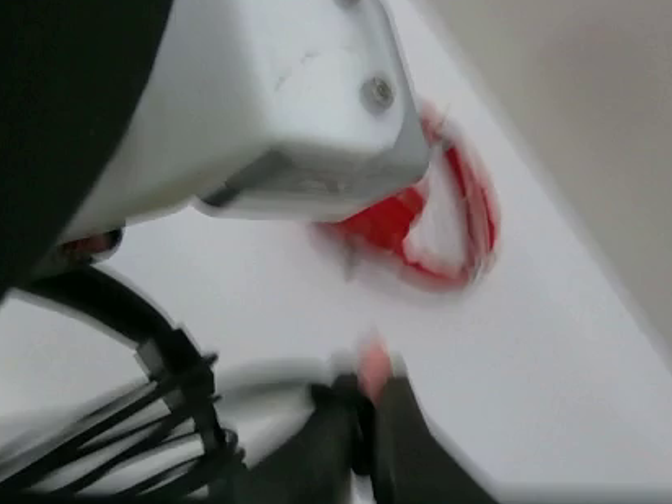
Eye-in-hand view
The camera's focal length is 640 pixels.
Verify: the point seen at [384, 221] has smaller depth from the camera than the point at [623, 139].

Yep.

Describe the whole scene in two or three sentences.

A blurry close-up shows a white casing with metal screws, with black cables and dark gripper parts below it. Behind them, a red loop-shaped item lies on a white surface. A plain greyish area lies beyond the surface's edge at the upper right.

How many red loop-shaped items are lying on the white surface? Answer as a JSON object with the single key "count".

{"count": 1}

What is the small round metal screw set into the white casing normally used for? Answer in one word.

Fastening

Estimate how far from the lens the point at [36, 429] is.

14 in.

